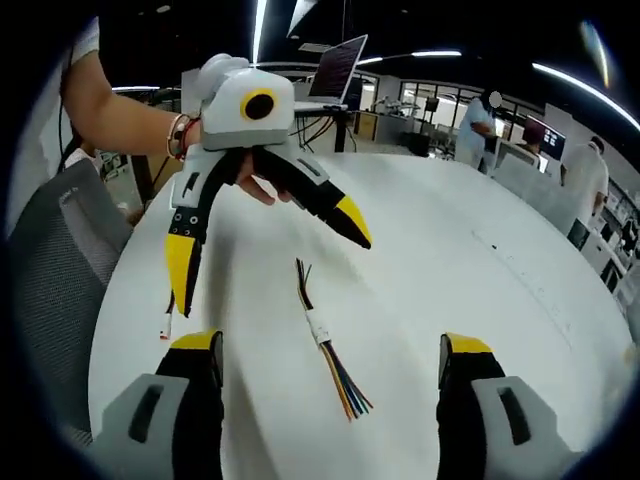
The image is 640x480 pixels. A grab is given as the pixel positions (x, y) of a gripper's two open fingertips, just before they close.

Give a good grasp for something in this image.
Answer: [[302, 343], [339, 331]]

